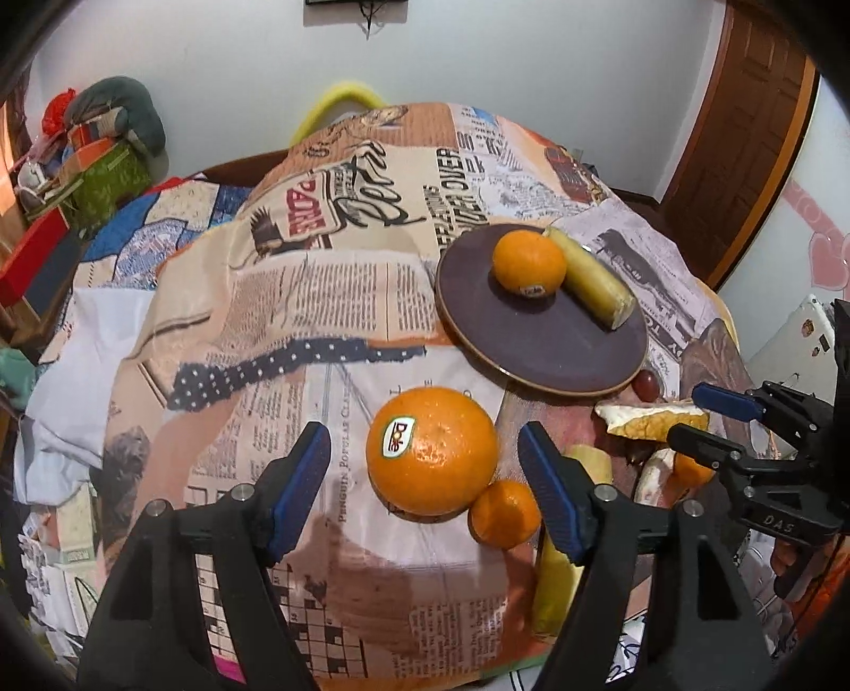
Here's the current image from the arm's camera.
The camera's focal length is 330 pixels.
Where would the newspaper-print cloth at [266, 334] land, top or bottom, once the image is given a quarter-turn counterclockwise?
bottom
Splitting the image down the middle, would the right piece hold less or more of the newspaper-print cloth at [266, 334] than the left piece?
less
